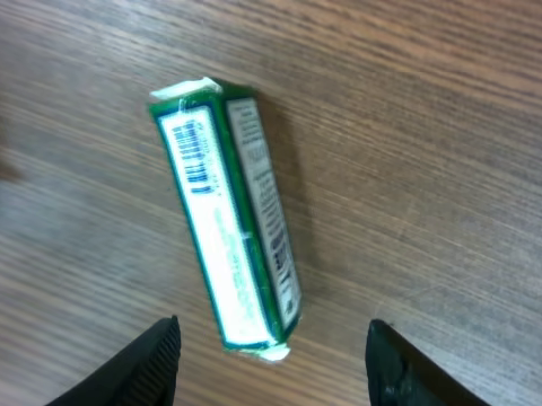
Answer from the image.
Distance from the spot at (343,277) to the spot at (302,219) (centimetres)? Tell me briefly. They're about 3.1 centimetres apart.
I'd like the distance from the camera to the spot at (343,277). (Unit: centimetres) Tell me briefly. Somewhere near 15.5 centimetres.
From this vantage point, how far off is the spot at (454,372) (centimetres)? Tell me briefly. Roughly 15.7 centimetres.
Depth reading at the spot at (302,219) (centimetres)? Tell me briefly. About 15.1 centimetres from the camera.
